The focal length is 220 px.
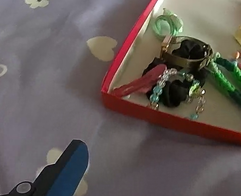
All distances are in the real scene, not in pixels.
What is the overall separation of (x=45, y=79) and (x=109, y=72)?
0.07 metres

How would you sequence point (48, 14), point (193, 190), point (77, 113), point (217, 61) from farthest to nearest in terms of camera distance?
point (48, 14) > point (217, 61) > point (77, 113) > point (193, 190)

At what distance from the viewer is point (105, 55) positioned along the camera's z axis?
24.2 cm

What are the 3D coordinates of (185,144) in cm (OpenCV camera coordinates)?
(5.6, 4.2, 18.1)

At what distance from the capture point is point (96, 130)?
0.19m

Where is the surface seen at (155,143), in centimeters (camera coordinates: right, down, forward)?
(3.0, 4.1, 18.8)

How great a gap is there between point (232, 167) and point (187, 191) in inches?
1.72

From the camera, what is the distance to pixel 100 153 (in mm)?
180

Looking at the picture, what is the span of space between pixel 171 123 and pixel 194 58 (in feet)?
0.28

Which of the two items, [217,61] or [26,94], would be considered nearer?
[26,94]

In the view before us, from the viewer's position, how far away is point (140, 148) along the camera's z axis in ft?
0.61

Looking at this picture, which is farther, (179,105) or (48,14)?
(48,14)

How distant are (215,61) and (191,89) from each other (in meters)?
0.06

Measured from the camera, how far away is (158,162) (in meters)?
0.17

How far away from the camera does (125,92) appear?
0.21m

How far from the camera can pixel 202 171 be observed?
15.3cm

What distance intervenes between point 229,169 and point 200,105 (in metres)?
0.08

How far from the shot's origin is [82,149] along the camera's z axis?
11.0cm

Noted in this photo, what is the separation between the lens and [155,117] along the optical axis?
191mm

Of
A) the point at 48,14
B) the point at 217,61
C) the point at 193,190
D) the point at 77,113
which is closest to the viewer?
the point at 193,190

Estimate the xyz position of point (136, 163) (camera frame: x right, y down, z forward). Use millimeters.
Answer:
(12, 54, 175)

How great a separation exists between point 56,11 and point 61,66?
103 millimetres

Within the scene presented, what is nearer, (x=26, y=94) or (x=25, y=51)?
(x=26, y=94)
